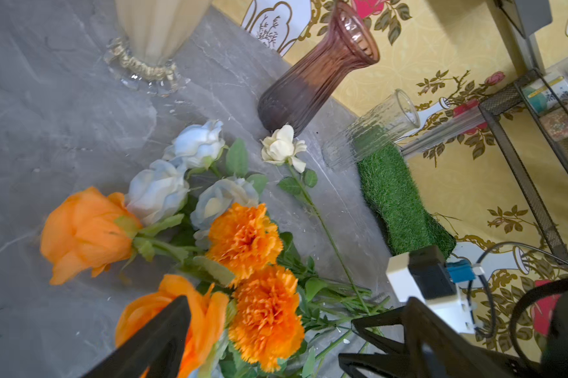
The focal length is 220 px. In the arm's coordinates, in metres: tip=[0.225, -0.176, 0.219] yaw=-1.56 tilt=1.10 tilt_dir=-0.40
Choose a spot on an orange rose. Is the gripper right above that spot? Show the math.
Orange rose: at (202, 317)
Going straight down, the gripper lands at: (220, 309)
Error right in the image ≈ -0.012 m
Error up in the image ≈ -0.004 m
Image right, in the arm's axes = (cos(yaw), sin(yaw)) = (cos(-1.56), sin(-1.56)) = (0.011, -1.000)
Image up, in the arm's axes = (-sin(yaw), cos(yaw)) = (1.000, 0.011)
Move = error right × image right + error up × image up = -0.012 × (0.011, -1.000) + (-0.004) × (1.000, 0.011) = (-0.004, 0.012) m
Goal = tip + move = (0.225, -0.176) + (-0.004, 0.012) = (0.221, -0.164) m
Length of the move = √((-0.004)² + 0.012²) = 0.013 m
Lined up (within 0.02 m)? 0.013 < 0.02, so yes
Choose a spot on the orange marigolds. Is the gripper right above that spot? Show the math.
Orange marigolds: at (266, 317)
Going straight down, the gripper lands at: (220, 309)
Error right in the image ≈ 0.045 m
Error up in the image ≈ -0.005 m
Image right, in the arm's axes = (cos(yaw), sin(yaw)) = (cos(-1.56), sin(-1.56)) = (0.011, -1.000)
Image up, in the arm's axes = (-sin(yaw), cos(yaw)) = (1.000, 0.011)
Move = error right × image right + error up × image up = 0.045 × (0.011, -1.000) + (-0.005) × (1.000, 0.011) = (-0.005, -0.045) m
Goal = tip + move = (0.225, -0.176) + (-0.005, -0.045) = (0.220, -0.221) m
Length of the move = √((-0.005)² + (-0.045)²) = 0.045 m
Lined up (within 0.02 m)? 0.045 ≥ 0.02, so no
